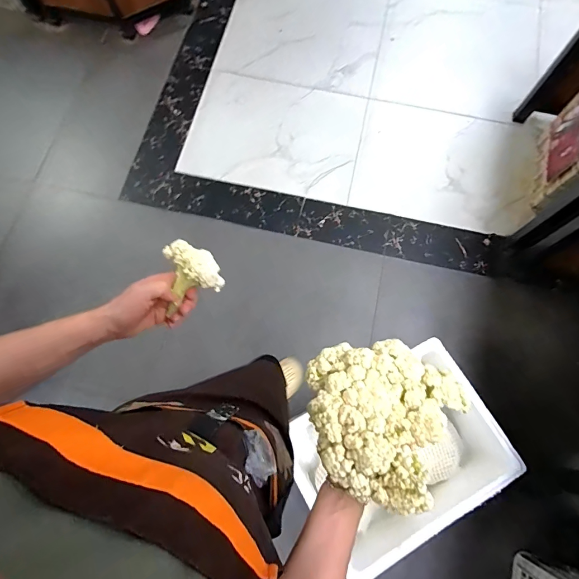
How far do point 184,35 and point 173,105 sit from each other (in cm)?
51.1

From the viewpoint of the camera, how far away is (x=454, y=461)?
47.26 inches

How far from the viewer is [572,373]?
4.387 ft

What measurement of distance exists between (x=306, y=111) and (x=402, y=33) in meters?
0.77

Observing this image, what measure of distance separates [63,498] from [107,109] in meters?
2.29

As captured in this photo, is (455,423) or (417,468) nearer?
(417,468)

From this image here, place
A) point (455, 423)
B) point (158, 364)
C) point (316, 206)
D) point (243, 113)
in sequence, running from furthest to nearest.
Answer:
1. point (243, 113)
2. point (316, 206)
3. point (158, 364)
4. point (455, 423)

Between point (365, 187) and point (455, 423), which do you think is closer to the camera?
point (455, 423)

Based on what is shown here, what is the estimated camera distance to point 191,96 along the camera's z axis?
1.85 m

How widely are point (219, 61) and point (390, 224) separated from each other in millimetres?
1236

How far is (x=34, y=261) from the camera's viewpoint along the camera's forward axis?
184.1cm

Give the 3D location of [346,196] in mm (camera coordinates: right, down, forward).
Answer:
(258, -423, 1682)

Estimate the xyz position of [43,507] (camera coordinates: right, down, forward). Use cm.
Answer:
(-15.2, 13.5, 22.8)

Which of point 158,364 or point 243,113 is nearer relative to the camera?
point 158,364

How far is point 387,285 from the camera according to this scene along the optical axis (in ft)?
5.18

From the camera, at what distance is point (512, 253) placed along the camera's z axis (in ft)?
4.92

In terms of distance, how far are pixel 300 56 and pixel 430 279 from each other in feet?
4.33

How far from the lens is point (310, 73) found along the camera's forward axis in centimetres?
187.6

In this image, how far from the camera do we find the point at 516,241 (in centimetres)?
149.8

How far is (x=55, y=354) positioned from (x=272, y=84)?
1.83m

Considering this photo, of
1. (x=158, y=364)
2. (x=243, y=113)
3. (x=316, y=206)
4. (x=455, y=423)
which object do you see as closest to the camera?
(x=455, y=423)

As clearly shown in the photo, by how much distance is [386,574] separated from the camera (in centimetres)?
155.1

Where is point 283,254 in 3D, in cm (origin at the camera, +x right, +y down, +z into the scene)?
(-2.8, -15.3, 161.9)
